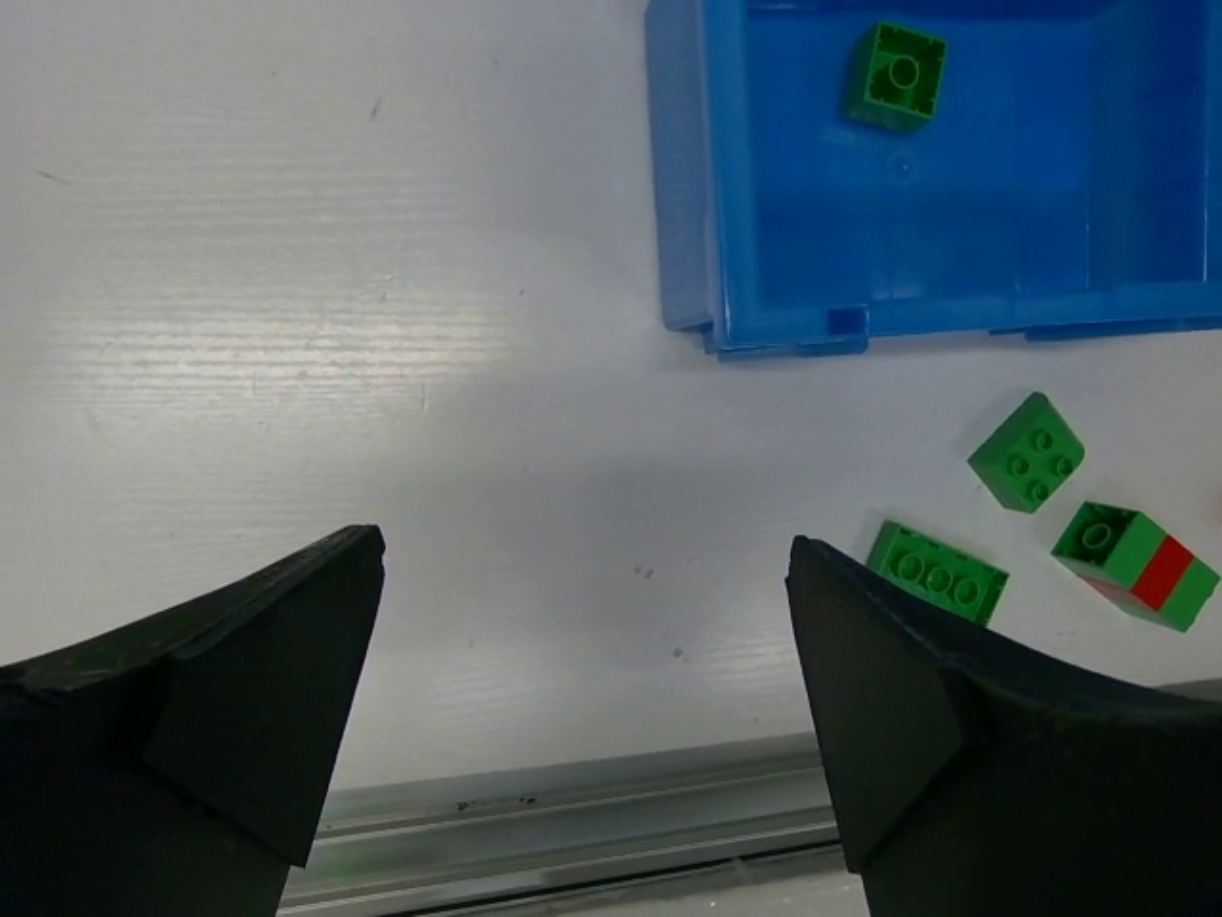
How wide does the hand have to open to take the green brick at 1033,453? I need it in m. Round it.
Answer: around 0.04 m
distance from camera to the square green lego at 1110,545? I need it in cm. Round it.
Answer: around 34 cm
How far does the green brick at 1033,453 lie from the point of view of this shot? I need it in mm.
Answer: around 333 mm
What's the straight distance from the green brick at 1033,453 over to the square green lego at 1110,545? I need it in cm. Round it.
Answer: around 6 cm
